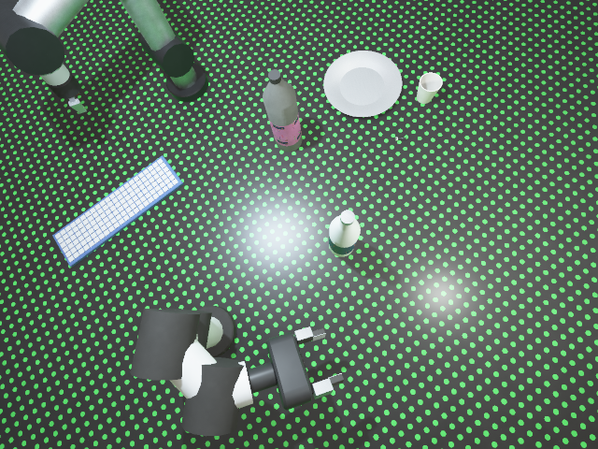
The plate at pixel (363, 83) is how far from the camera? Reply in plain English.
The image puts the plate at pixel (363, 83) at a depth of 110.2 cm.
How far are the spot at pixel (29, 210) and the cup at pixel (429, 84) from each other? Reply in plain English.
Going straight from the spot at pixel (29, 210) to the cup at pixel (429, 84) covers 139.1 cm.
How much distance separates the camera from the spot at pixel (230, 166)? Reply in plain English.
The estimated depth of the spot at pixel (230, 166) from the camera is 107.0 cm.
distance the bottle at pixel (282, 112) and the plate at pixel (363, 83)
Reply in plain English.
The distance separating the bottle at pixel (282, 112) and the plate at pixel (363, 83) is roughly 40.5 cm.
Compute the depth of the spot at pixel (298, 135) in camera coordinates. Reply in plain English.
Seen from the camera, the spot at pixel (298, 135) lies at a depth of 100.2 cm.
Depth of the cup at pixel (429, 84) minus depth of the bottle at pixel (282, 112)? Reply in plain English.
Measured from the camera, the cup at pixel (429, 84) sits behind the bottle at pixel (282, 112) by 19.4 cm.
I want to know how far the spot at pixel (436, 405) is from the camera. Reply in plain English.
The distance between the lens and the spot at pixel (436, 405) is 84.6 cm.
